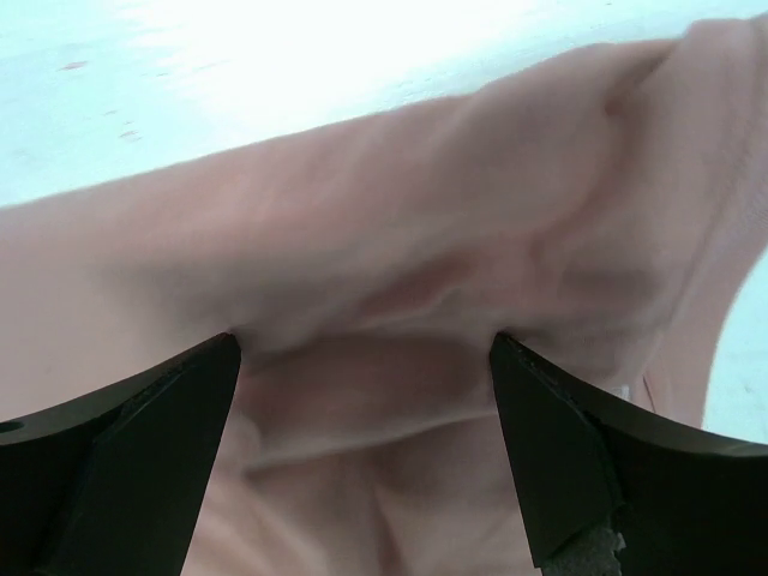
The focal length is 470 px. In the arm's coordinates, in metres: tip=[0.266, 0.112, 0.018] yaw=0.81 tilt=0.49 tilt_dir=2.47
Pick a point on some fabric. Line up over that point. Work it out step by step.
Fabric: pixel (574, 207)
Going straight down, the gripper lands at: (364, 345)
Error right in the picture ~ 0.061 m
Error up in the picture ~ 0.045 m
Picture right, in the arm's axes = (cos(yaw), sin(yaw)) = (cos(0.81), sin(0.81)) = (0.689, 0.724)
Picture up, in the arm's axes = (-sin(yaw), cos(yaw)) = (-0.724, 0.689)
Move = error right * picture right + error up * picture up = 0.061 * (0.689, 0.724) + 0.045 * (-0.724, 0.689) = (0.009, 0.075) m
Target = tip + move = (0.266, 0.112) + (0.009, 0.075) = (0.275, 0.187) m
Distance to move = sqrt(0.009**2 + 0.075**2) = 0.076 m
Already lined up (within 0.02 m)? 0.076 >= 0.02, so no
